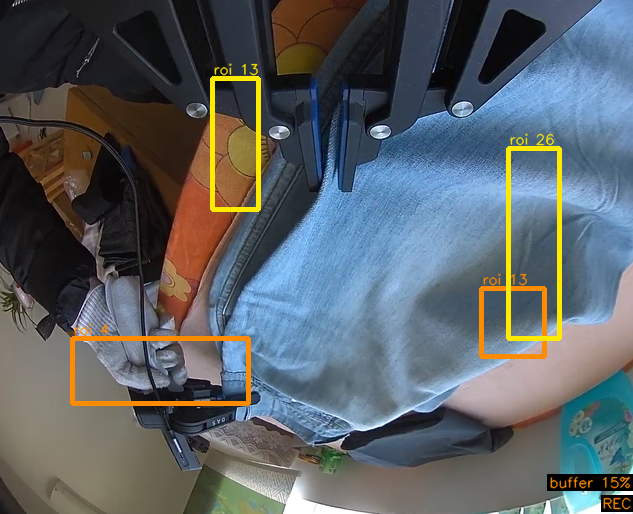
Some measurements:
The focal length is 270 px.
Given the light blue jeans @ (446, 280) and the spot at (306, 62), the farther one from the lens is the light blue jeans @ (446, 280).
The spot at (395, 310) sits 16.3 centimetres from the camera.
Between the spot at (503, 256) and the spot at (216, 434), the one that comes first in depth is the spot at (503, 256).
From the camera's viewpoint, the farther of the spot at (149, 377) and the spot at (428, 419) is the spot at (428, 419).
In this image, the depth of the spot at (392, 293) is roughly 15.7 centimetres.
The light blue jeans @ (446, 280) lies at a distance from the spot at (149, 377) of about 28.2 centimetres.
